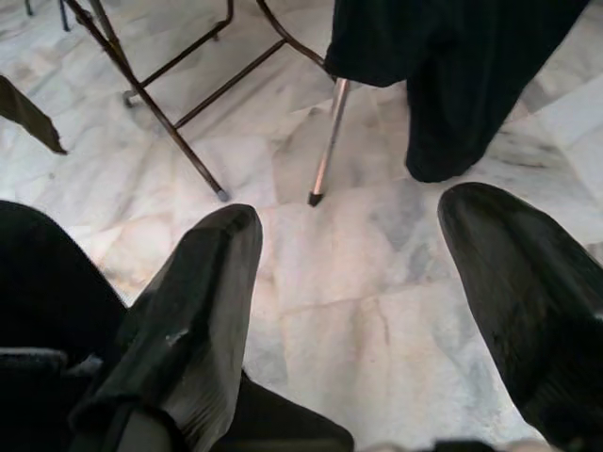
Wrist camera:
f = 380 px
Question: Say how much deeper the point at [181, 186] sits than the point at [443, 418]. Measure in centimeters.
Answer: 40.9 centimetres

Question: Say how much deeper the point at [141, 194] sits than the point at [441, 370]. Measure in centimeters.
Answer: 39.3 centimetres

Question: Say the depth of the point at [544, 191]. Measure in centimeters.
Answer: 82.6 centimetres

